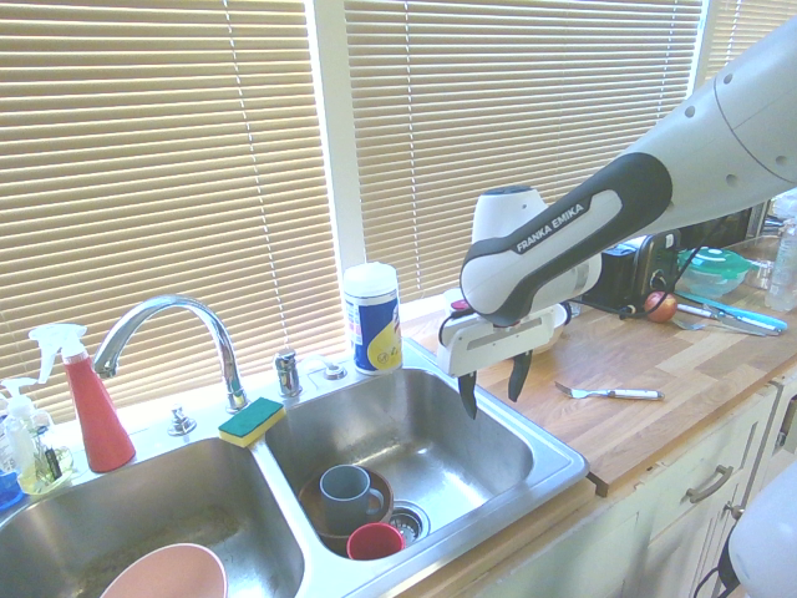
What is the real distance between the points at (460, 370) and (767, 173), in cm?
42.7
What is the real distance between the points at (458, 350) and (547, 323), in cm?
16.4
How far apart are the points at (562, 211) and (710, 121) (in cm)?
12.9
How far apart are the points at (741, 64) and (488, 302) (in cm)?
29.2
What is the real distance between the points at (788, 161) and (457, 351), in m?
0.420
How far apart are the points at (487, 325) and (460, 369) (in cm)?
7.3
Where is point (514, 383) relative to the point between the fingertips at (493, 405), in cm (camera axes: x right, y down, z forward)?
3.5, -3.6, 0.2
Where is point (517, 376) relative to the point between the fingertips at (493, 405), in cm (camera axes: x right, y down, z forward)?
3.6, -4.7, -0.7
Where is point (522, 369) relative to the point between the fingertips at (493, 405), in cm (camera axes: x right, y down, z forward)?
4.3, -6.0, -1.4
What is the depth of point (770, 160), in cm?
35.8
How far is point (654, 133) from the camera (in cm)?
41.0
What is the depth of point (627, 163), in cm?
40.7
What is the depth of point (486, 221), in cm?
63.1
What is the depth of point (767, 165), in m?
0.367
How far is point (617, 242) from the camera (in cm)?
43.8
